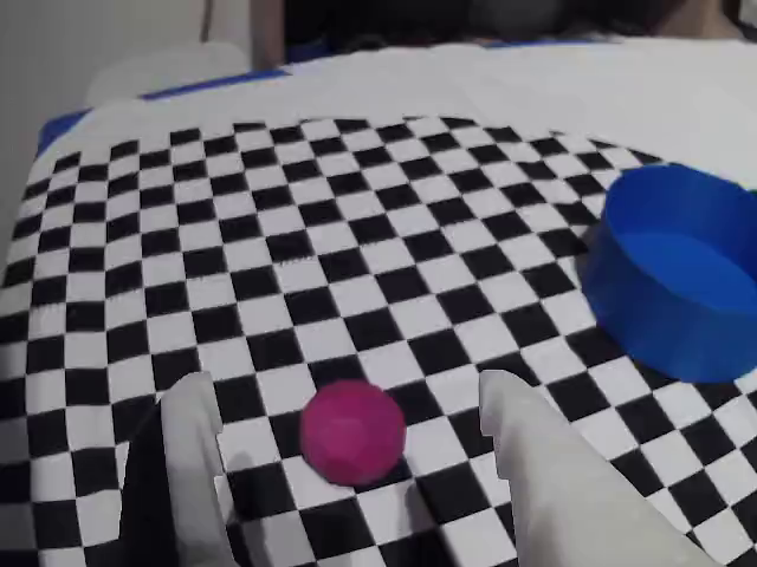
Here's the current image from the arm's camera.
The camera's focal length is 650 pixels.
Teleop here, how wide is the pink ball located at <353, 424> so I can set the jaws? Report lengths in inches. approximately 1.3 in
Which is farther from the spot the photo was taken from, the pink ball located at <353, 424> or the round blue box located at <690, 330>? the round blue box
